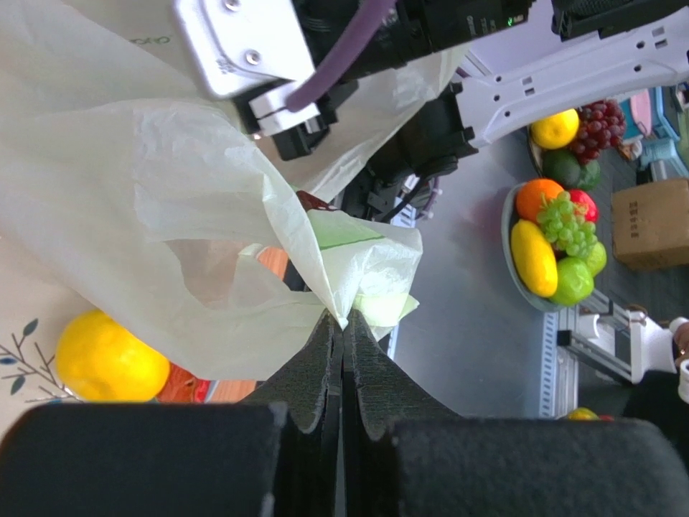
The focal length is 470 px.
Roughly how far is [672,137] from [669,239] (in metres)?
1.092

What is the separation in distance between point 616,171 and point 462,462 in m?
3.824

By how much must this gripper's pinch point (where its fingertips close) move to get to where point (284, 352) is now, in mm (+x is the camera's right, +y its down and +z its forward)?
(-21, 13, 15)

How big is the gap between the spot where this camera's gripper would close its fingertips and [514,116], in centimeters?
38.1

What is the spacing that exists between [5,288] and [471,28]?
350 millimetres

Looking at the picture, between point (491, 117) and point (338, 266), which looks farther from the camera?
point (491, 117)

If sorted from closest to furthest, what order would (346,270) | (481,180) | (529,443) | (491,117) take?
(529,443) < (346,270) < (491,117) < (481,180)

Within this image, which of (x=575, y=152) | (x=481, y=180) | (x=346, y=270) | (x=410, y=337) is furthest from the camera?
(x=575, y=152)

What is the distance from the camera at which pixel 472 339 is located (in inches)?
25.75

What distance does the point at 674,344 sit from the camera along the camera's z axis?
0.919 meters

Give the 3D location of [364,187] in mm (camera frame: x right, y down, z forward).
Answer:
(24, -86, 566)

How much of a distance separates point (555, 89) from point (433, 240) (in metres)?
0.256

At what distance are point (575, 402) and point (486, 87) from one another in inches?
23.87

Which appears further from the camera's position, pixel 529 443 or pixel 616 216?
pixel 616 216

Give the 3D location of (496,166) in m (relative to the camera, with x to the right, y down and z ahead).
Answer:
(0.253, -0.153, 0.776)

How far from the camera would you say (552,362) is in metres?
0.776

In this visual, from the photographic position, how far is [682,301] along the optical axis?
3.698 metres

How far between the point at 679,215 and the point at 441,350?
2.957 metres

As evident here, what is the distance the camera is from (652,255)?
2936mm

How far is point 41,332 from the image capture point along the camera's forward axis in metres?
0.338

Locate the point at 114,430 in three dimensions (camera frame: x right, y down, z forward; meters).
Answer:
(-0.016, 0.012, 0.032)

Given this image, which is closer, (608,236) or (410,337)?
(410,337)

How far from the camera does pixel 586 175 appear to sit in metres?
0.831

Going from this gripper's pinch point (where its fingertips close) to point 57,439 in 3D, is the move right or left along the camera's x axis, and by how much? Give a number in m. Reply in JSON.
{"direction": "left", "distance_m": 0.019}

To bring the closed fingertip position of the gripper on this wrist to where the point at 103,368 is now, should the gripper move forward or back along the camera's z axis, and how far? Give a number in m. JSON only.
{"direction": "forward", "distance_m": 0.157}

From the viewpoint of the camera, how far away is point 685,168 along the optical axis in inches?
141.06

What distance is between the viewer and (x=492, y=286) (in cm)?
70.7
